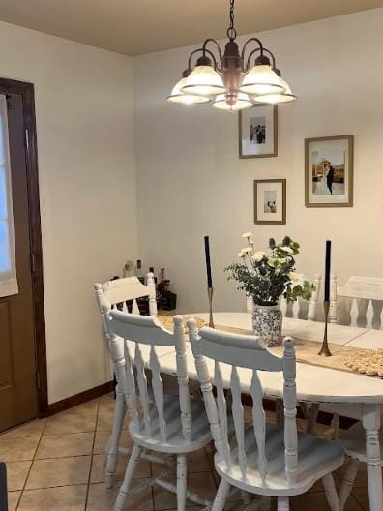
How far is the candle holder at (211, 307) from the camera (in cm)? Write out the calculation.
Edges: (210, 287), (211, 328)
True size ≈ 22.3 cm
Size in pixels = √((211 - 210)² + (328 - 287)²) = 41 px
Focal length ≈ 550 px
Depth = focal length · true size / size in pixels = 550 · 22.3 / 41 = 299.1 cm
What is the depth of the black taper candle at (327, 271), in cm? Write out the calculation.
Edges: (328, 240), (326, 302)
True size ≈ 26.6 cm
Size in pixels = √((328 - 326)² + (302 - 240)²) = 62 px
Depth = focal length · true size / size in pixels = 550 · 26.6 / 62 = 236.0 cm
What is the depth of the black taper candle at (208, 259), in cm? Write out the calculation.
Edges: (206, 235), (210, 288)
True size ≈ 26.9 cm
Size in pixels = √((210 - 206)² + (288 - 235)²) = 53 px
Depth = focal length · true size / size in pixels = 550 · 26.9 / 53 = 279.2 cm
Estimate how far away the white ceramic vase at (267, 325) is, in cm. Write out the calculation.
Edges: (267, 305), (267, 347)
True size ≈ 19.7 cm
Size in pixels = 347 - 305 = 42 px
Depth = focal length · true size / size in pixels = 550 · 19.7 / 42 = 258.0 cm
